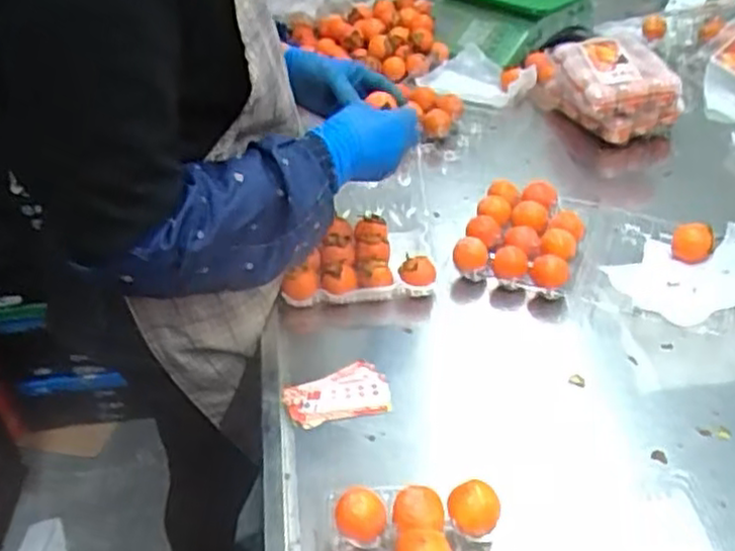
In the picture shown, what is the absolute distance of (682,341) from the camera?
78.2cm

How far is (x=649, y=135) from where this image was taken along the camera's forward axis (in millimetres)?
1124

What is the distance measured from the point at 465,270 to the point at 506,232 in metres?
0.073

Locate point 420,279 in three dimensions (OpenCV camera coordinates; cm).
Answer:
(6.0, 0.5, 83.7)

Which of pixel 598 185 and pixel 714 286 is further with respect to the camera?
pixel 598 185

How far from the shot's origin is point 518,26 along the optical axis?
131.5cm

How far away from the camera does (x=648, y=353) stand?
2.598ft

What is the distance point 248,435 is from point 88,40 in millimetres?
492

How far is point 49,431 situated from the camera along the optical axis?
1734 mm

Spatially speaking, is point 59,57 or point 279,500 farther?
point 279,500

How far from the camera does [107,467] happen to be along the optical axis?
5.518ft

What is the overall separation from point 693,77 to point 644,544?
0.951 m

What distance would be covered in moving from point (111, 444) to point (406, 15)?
3.824 feet

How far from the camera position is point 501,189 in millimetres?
940

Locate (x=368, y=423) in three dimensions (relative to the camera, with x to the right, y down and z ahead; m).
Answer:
(0.001, 0.147, 0.723)

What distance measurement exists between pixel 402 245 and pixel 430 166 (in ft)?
0.690

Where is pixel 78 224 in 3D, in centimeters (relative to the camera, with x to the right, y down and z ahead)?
(-23.3, -4.1, 58.3)

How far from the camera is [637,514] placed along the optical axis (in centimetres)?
61.9

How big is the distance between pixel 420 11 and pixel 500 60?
185 mm

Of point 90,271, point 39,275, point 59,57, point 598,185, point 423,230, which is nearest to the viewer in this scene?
point 59,57

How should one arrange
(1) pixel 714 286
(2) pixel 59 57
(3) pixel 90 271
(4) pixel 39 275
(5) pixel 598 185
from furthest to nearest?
(4) pixel 39 275 > (5) pixel 598 185 > (1) pixel 714 286 > (3) pixel 90 271 > (2) pixel 59 57

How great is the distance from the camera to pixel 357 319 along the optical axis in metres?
0.869

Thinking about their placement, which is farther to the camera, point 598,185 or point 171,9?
point 598,185
